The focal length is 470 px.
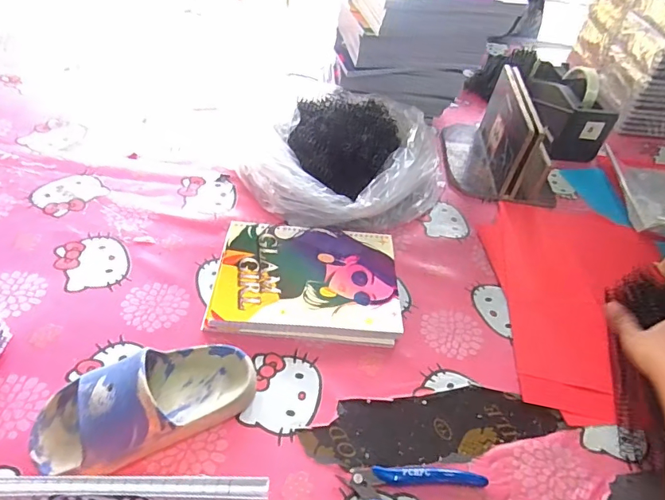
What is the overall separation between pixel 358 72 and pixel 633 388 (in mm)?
536

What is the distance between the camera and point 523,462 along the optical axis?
1.365 ft

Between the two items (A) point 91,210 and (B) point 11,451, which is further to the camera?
(A) point 91,210

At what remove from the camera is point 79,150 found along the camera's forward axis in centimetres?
65.7

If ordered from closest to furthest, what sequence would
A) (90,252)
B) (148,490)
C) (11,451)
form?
(148,490), (11,451), (90,252)

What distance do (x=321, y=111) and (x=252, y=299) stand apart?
28.2cm

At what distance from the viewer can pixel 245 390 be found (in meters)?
0.416

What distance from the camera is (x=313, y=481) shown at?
1.267 ft

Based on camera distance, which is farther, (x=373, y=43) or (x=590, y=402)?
(x=373, y=43)

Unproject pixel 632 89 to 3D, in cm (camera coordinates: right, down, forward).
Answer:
(54.6, -29.1, 84.6)

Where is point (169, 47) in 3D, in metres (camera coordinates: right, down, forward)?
(-0.351, -0.435, 0.999)

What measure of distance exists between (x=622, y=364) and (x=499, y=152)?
351 millimetres

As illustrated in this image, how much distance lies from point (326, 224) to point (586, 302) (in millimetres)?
324

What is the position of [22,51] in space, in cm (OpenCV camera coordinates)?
(-56.4, -36.1, 84.7)

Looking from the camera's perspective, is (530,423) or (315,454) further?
(530,423)

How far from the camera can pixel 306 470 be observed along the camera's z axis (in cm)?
39.2

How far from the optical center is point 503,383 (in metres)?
0.472

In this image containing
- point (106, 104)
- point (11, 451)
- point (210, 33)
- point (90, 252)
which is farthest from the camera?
point (210, 33)

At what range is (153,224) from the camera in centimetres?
57.7

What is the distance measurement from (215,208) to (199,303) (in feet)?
0.518

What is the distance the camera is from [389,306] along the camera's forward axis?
0.502 metres

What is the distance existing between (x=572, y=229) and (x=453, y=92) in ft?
0.958

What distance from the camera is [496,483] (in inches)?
15.77
